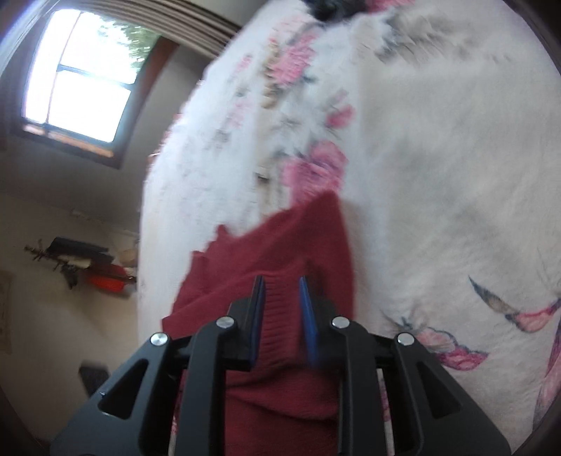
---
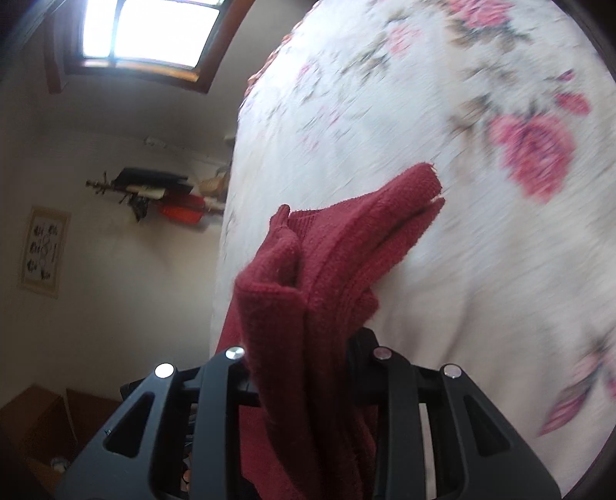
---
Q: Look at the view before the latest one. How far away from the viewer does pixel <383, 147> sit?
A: Roughly 137 mm from the viewpoint.
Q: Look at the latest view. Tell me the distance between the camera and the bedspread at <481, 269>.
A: About 154 mm from the camera.
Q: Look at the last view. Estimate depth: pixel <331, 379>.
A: Maybe 71 mm.
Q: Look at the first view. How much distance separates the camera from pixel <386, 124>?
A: About 136 mm.
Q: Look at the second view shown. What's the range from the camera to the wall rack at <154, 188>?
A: 1784 mm from the camera.
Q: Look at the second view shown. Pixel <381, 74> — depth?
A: Depth: 297 mm.
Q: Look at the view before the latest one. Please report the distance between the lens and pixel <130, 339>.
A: Pixel <130, 339> sits about 1753 mm away.
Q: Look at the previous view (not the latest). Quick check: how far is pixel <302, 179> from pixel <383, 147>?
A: The distance is about 87 mm.
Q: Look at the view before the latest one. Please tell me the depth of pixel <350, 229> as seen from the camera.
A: Close to 152 mm.
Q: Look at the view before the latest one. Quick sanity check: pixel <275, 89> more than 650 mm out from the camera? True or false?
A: False.
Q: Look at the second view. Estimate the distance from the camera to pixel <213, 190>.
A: 2389 mm from the camera.
